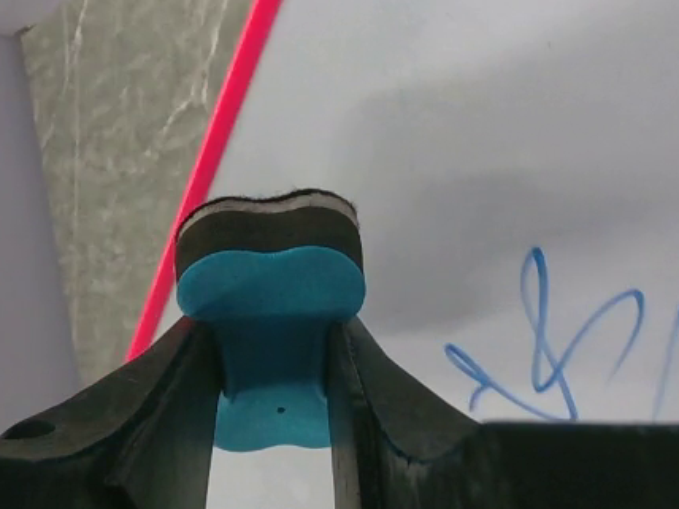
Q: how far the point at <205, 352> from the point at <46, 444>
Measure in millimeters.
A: The distance is about 51 millimeters.
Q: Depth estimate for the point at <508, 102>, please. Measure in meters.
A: 0.188 meters, roughly.
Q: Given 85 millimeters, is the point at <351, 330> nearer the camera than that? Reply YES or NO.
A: NO
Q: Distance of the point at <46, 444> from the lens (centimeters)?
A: Around 6.6 centimeters.
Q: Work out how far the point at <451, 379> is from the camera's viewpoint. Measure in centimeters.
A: Around 22.4 centimeters.
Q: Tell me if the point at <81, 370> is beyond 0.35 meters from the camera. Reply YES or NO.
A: YES
